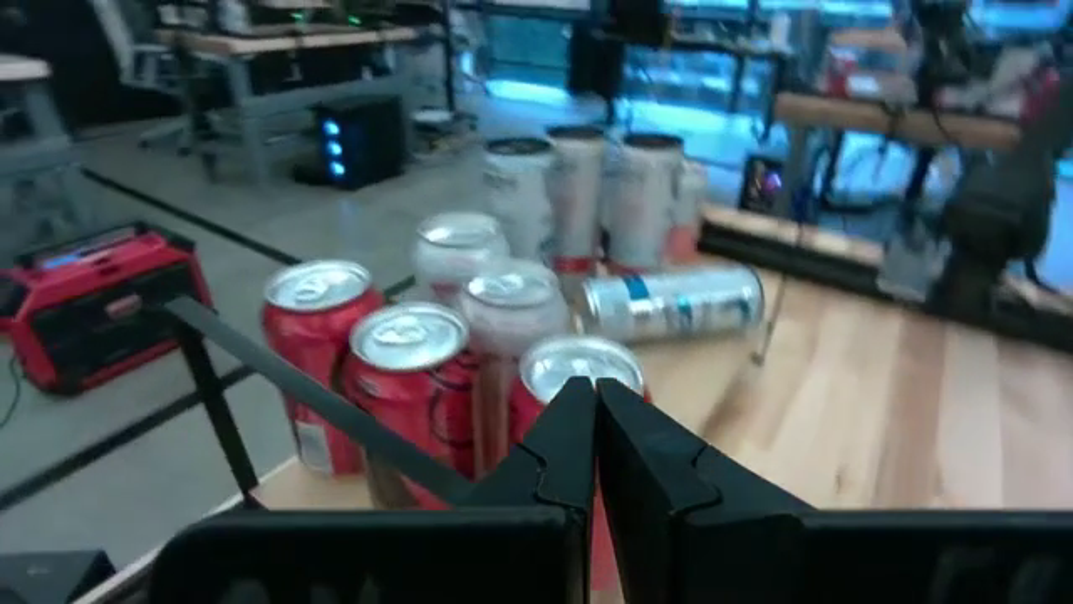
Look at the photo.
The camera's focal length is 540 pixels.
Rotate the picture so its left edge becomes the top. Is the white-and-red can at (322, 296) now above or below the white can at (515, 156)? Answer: above
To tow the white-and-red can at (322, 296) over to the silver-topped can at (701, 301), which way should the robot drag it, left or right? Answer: right
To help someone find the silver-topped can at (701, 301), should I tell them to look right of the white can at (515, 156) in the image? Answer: yes
